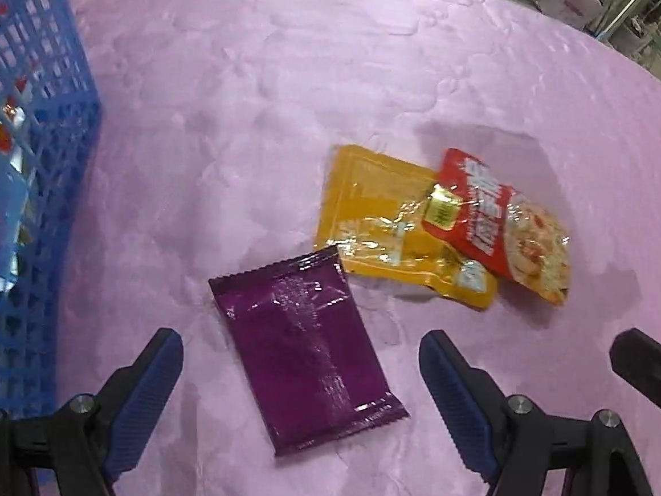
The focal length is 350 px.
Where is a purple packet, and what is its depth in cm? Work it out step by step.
Position in the image: (317, 380)
Endpoints: (246, 372), (364, 326)
Apparent span = √((364 − 246)² + (372 − 326)²) = 127 px
Physical span ≈ 5.0 cm
Depth = focal length × physical span ÷ apparent span = 350 × 5.0 ÷ 127 = 13.8 cm
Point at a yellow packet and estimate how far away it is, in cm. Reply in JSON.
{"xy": [374, 202], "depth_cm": 15.5}
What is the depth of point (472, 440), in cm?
6.7
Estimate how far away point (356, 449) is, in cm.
12.6
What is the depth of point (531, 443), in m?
0.055
